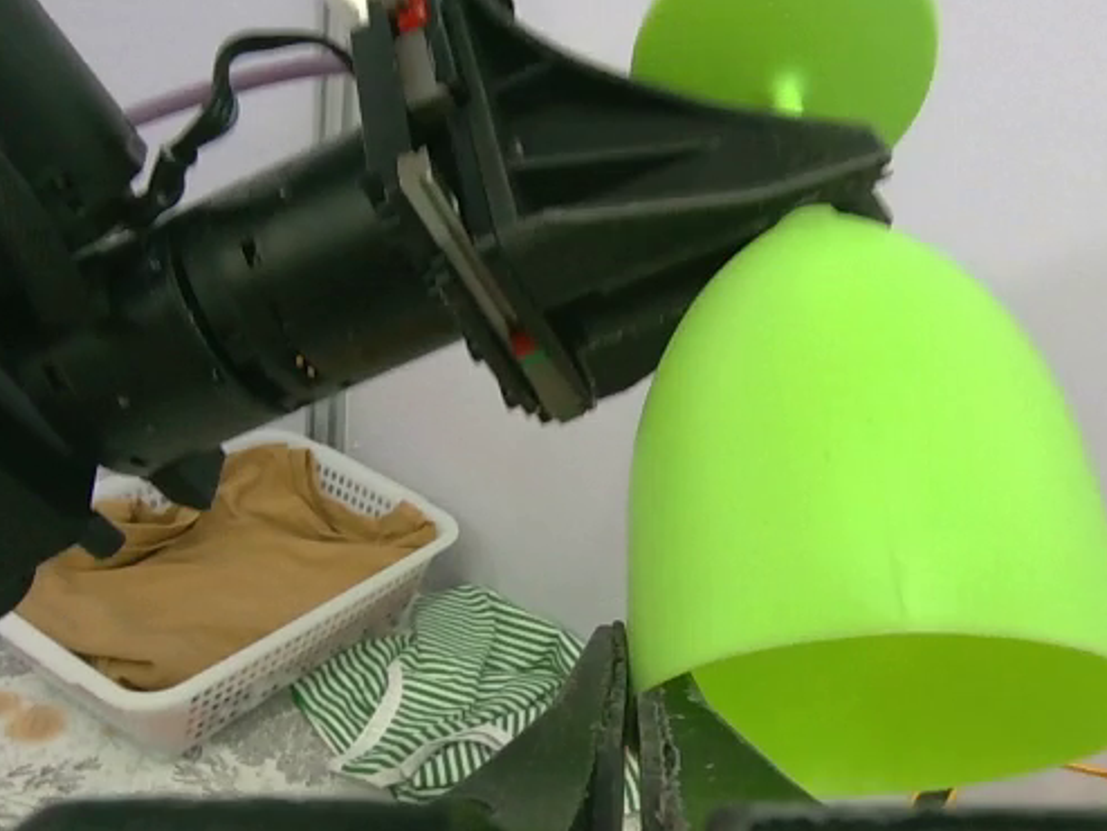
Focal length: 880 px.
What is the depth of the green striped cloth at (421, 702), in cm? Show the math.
True size ≈ 22.9 cm
Edge pixels: (334, 761), (543, 620)
Size in the image = sqrt((543 - 334)^2 + (761 - 620)^2) = 252 px
Distance from the camera = focal length * true size / size in the image = 880 * 22.9 / 252 = 80.0 cm
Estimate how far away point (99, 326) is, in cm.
20.1
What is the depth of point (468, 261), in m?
0.175
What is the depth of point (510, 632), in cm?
84.3
